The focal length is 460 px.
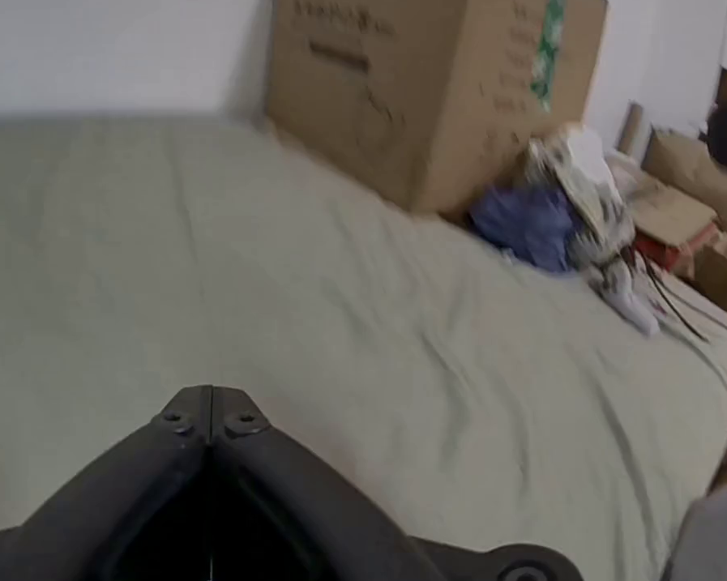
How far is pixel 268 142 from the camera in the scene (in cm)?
94.4

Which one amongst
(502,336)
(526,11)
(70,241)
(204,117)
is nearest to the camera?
(70,241)

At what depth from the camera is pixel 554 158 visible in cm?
82.1

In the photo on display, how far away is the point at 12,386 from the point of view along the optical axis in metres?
0.293

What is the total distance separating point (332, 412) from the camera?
398mm

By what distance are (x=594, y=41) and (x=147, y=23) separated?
1.049 metres

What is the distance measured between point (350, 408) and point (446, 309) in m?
0.219

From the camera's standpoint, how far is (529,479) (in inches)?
15.41

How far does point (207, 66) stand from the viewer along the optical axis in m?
0.994

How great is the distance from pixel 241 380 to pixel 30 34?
894mm

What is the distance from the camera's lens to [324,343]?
0.465 metres

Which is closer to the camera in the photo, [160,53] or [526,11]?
[526,11]

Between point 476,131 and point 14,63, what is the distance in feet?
3.171

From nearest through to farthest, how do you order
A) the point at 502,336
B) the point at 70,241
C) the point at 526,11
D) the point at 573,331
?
the point at 70,241 < the point at 502,336 < the point at 573,331 < the point at 526,11

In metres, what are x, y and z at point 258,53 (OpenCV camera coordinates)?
(-0.249, -0.613, 1.062)

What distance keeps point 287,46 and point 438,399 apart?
3.002 ft

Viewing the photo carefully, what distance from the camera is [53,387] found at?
1.020 ft

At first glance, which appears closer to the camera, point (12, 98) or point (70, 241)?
point (70, 241)

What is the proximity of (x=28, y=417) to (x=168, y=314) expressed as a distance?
0.582 feet

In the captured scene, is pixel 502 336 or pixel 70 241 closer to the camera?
pixel 70 241

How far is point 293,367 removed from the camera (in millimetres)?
426

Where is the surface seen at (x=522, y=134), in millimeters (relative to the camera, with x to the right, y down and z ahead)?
(332, -289, 871)

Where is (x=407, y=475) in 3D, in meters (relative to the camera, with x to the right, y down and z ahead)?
(0.042, 0.149, 0.366)
